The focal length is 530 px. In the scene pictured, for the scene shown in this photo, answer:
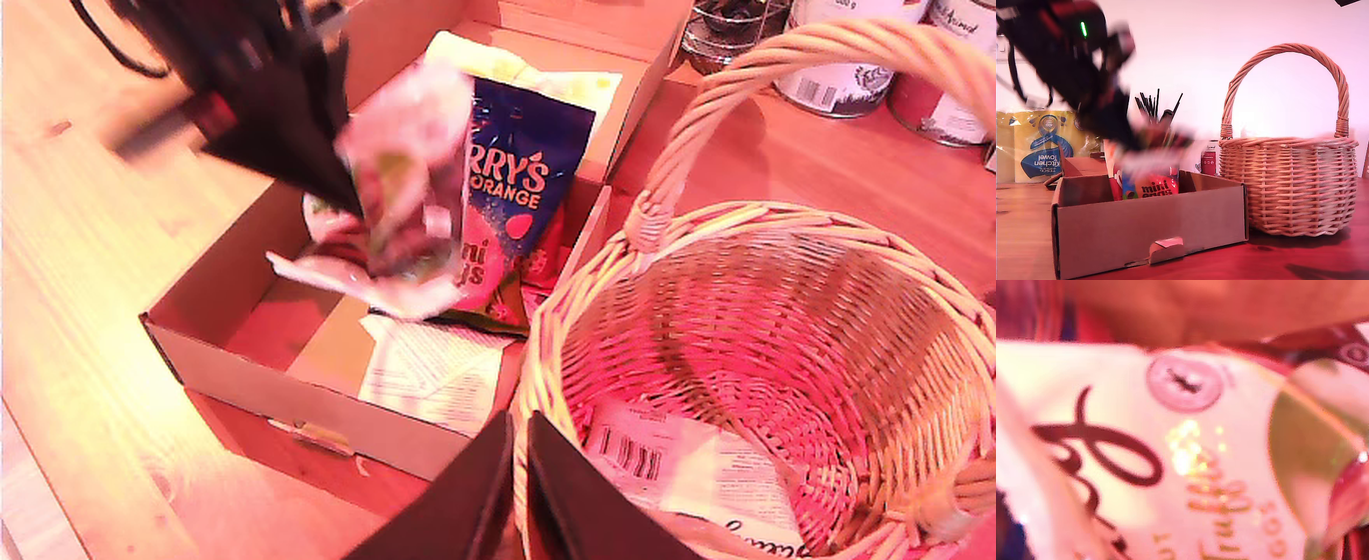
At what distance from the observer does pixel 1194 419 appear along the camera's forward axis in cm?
8.8

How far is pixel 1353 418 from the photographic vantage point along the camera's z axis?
9.8cm

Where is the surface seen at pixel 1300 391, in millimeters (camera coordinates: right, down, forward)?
(21, -5, 95)

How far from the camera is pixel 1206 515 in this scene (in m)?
0.087

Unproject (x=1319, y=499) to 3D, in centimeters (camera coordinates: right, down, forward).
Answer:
(2.4, 1.4, 9.0)

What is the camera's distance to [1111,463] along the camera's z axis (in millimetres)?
89

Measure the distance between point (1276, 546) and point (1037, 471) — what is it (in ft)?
0.137

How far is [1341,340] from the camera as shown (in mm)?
115

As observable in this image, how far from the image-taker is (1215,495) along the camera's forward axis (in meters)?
0.087

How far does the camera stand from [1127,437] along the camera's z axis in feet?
0.289

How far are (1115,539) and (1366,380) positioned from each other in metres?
0.060

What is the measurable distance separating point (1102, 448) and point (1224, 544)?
1.02 inches

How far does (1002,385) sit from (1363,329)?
0.080m

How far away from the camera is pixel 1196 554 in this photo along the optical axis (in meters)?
0.088

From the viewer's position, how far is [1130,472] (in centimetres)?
8.8

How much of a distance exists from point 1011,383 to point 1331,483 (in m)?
0.057

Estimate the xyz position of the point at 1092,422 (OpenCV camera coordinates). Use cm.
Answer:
(-1.5, 0.1, 8.9)
